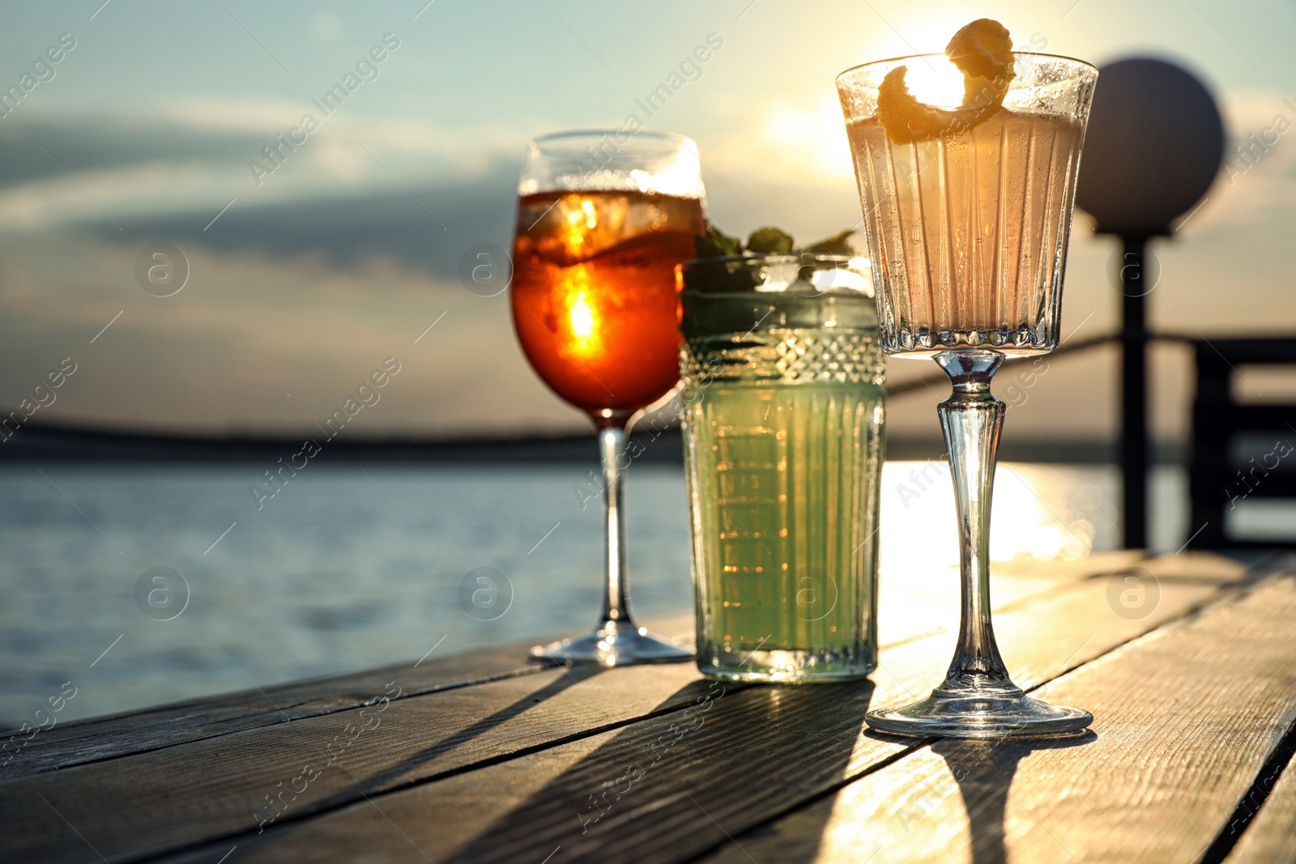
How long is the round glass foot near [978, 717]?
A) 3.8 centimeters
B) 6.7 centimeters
B)
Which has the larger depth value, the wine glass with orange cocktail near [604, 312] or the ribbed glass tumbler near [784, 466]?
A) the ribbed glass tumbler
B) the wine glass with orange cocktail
B)
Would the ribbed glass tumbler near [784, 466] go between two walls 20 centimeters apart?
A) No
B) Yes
B)
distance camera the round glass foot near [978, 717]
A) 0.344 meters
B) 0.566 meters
B)
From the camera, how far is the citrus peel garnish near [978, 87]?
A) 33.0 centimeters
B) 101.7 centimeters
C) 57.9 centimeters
C)
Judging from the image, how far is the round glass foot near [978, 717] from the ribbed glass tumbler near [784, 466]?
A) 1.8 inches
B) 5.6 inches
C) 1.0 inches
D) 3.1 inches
B)
